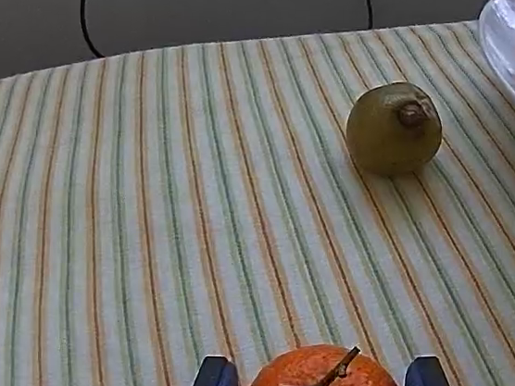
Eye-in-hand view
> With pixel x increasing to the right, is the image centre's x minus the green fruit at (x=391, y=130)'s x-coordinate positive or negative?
negative
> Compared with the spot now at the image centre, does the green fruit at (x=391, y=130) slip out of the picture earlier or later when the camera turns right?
later
